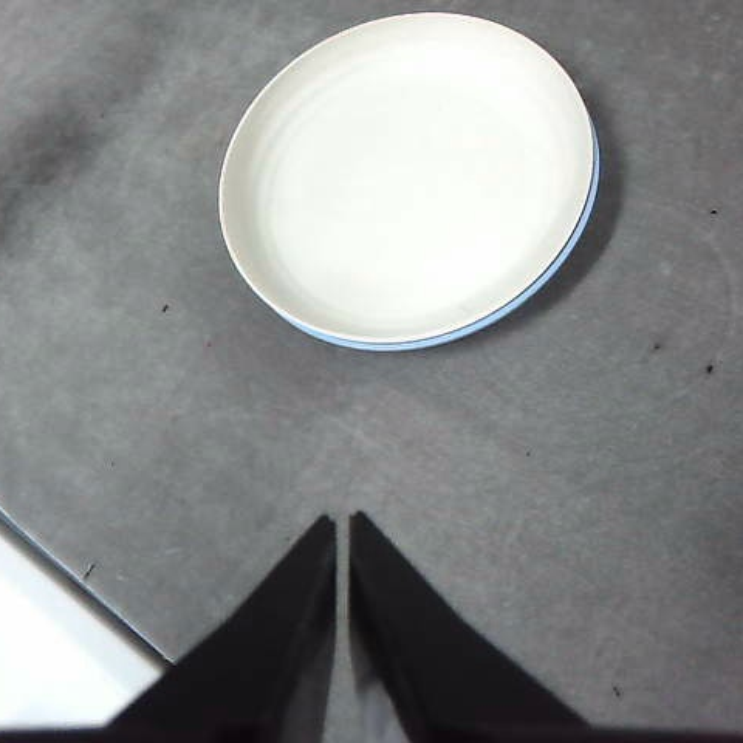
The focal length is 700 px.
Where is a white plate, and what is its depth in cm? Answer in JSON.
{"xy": [410, 174], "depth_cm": 40.4}
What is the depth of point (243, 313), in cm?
41.5
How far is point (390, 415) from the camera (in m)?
0.36
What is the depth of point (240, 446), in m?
0.38
